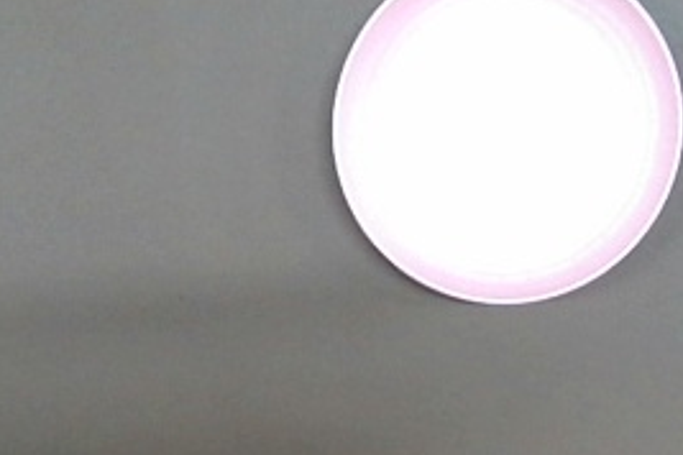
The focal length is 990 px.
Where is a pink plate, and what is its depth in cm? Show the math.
Pixel: (512, 108)
Edge pixels: (333, 125), (681, 125)
Span in the image = 681 − 333 = 348 px
Physical span ≈ 19.6 cm
Depth = focal length × physical span ÷ span in the image = 990 × 19.6 ÷ 348 = 55.8 cm
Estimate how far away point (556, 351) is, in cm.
60.6
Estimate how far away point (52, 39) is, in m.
0.578
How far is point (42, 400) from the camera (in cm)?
62.8
